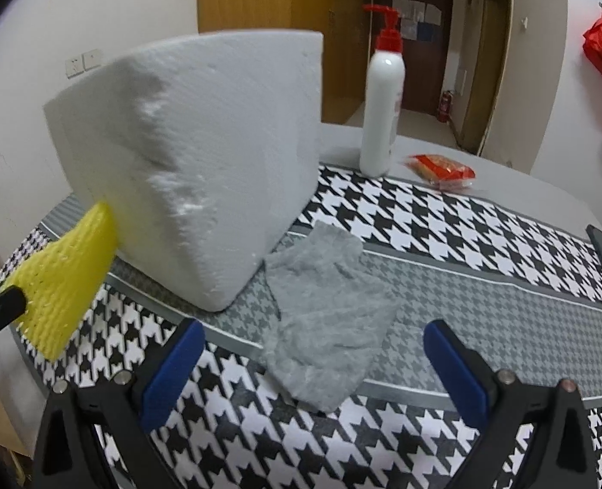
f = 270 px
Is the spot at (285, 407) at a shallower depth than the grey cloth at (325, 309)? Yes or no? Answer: yes
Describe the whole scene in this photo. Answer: A table with a houndstooth-patterned covering holds a large white foam block, a crumpled grey cloth, a white pump bottle and a small shiny packet. A yellow sponge-like piece is held against the foam block at the left, and two dark gripper fingers with blue pads reach in from the bottom. Behind the table are white walls, a wooden cabinet and a doorway.
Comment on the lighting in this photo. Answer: Soft, fairly even indoor lighting.
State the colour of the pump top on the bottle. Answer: The pump top is red.
